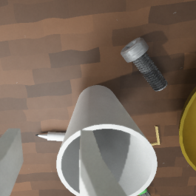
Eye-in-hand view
1. distance camera the bolt seen at x=144, y=63
18.5 centimeters
2. Identify whichever of the spot at pixel x=30, y=159 and the cup seen at x=110, y=143 lies farther from the camera.
the spot at pixel x=30, y=159
3. Please tell me the depth of the spot at pixel x=134, y=164 as seen from the camera.
14.6 centimeters
4. What is the distance between the camera and the spot at pixel x=126, y=83?
21.1 centimeters
5. What's the camera depth reading for the spot at pixel x=68, y=88?
20.8 centimeters
6. What's the distance to the spot at pixel x=115, y=25 from the camera position?
18.6 centimeters
7. How far off is the spot at pixel x=120, y=66 from whoever took this picture?
20.3 centimeters
